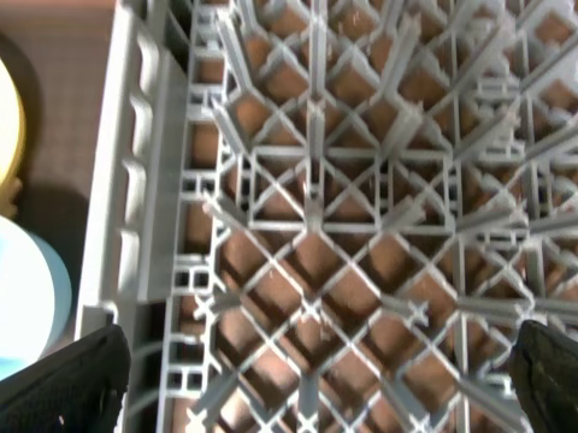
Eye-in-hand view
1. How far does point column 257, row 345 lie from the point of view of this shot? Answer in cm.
28
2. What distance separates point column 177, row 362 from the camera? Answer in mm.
273
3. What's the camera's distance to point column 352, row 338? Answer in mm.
260
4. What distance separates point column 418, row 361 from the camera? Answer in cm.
27
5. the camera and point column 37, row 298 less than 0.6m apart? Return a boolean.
True
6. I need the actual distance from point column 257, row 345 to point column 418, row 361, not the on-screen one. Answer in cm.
12
